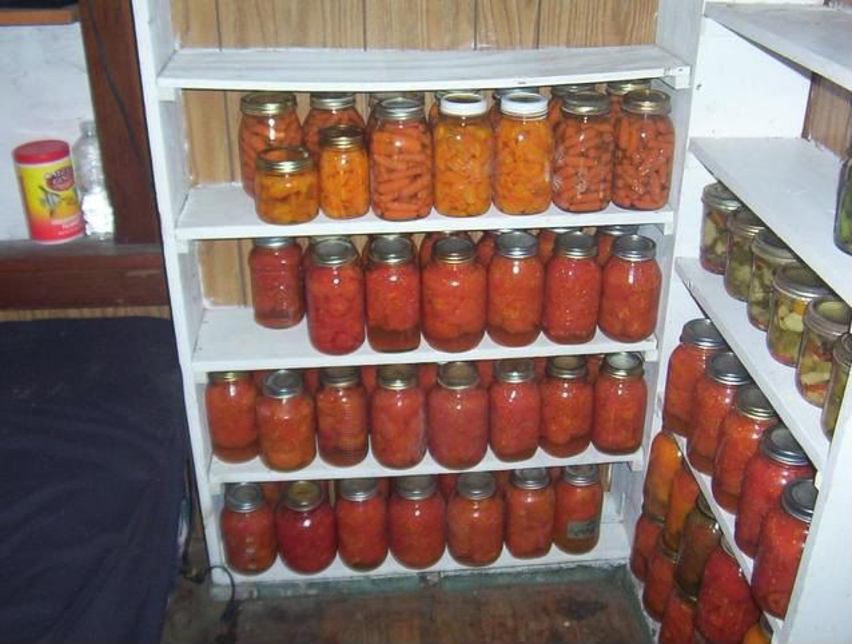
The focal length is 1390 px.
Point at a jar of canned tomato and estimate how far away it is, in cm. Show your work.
Position in the image: (516, 290)
Edge pixels: (513, 345), (518, 230)
Size in the image = sqrt((518 - 513)^2 + (345 - 230)^2) = 115 px
True size ≈ 17.5 cm
Distance = focal length * true size / size in the image = 1390 * 17.5 / 115 = 211.5 cm
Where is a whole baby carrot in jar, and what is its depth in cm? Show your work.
Position in the image: (462, 156)
Edge pixels: (462, 94), (462, 215)
Size in the image = 215 - 94 = 121 px
True size ≈ 17.5 cm
Distance = focal length * true size / size in the image = 1390 * 17.5 / 121 = 201.0 cm
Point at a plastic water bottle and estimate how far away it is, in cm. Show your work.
Position in the image: (92, 183)
Edge pixels: (83, 122), (102, 238)
Size in the image = sqrt((102 - 83)^2 + (238 - 122)^2) = 118 px
True size ≈ 19.9 cm
Distance = focal length * true size / size in the image = 1390 * 19.9 / 118 = 234.4 cm
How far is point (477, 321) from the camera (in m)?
2.128
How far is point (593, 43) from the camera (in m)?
2.127
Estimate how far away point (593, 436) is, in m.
2.278
